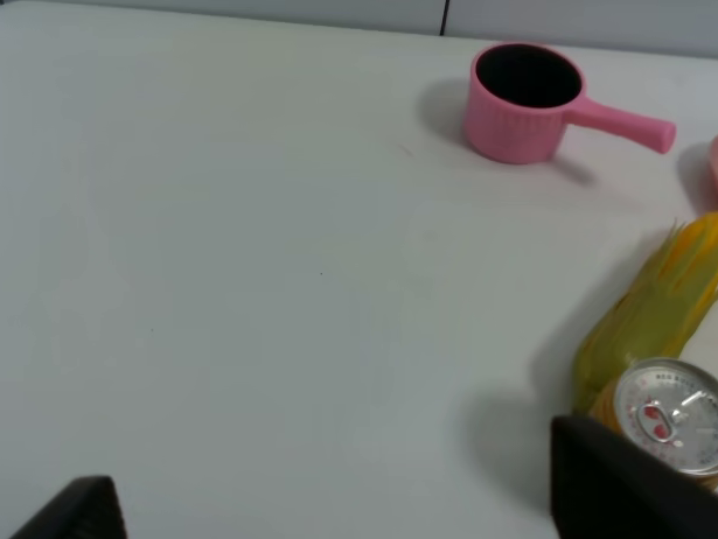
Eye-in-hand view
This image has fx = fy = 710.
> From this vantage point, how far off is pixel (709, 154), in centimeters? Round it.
59 cm
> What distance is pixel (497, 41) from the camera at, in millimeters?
709 mm
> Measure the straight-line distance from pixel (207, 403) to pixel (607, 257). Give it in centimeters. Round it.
30 cm
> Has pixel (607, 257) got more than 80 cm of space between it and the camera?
no
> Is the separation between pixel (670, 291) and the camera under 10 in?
no
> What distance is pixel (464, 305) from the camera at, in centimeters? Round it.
49 cm
